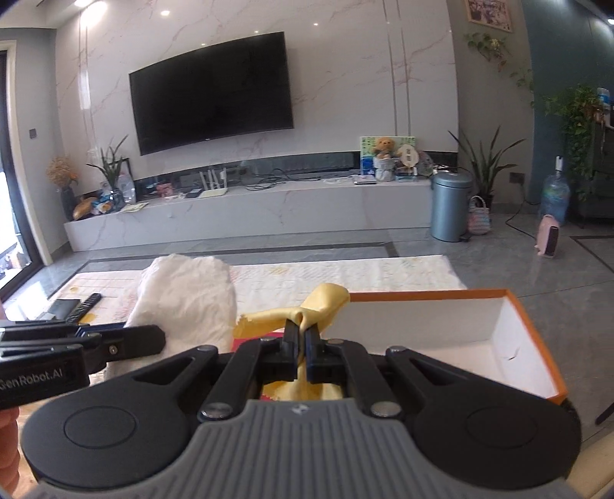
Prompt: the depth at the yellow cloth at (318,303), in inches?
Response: 5.7 in

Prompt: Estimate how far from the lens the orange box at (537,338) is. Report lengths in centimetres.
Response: 26.5 cm

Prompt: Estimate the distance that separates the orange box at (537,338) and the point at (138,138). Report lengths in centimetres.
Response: 236.6 cm

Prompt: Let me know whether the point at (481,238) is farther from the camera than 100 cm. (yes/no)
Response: yes

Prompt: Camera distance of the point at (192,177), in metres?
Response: 1.995 m

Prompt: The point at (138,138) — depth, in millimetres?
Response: 1750 mm

